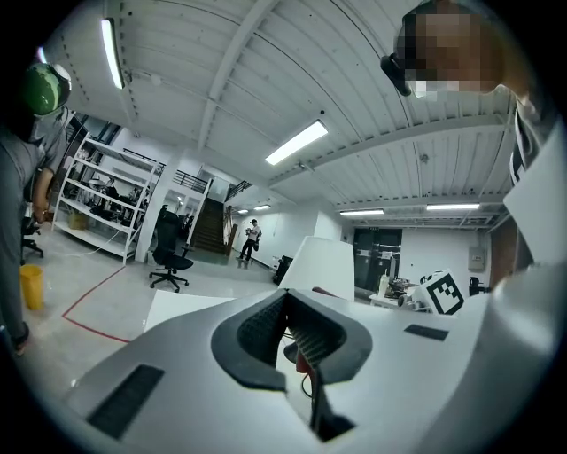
(1) Depth reading at pixel 291,244? (in feet)
Solution: 13.2ft.
(2) What's the distance from my viewpoint to pixel 251,102? (in feet)
Solution: 5.0ft.
(3) Would you say pixel 288,121 sits under 3.8ft away from the camera? Reply YES or NO.
Solution: NO.
(4) Distance, pixel 346,220 to pixel 283,105? (in feet)
Solution: 13.3ft.
(5) Depth to pixel 283,105, please. (in feet)
Solution: 4.9ft.
(6) I'm wondering how far pixel 184,273 is from pixel 237,159. (in feet)
Solution: 9.5ft.
(7) I want to know how far pixel 346,220 is from the camera. (in feet)
Solution: 14.8ft.
(8) Can you measure pixel 288,121 to pixel 291,244? (in feet)
Solution: 10.4ft.
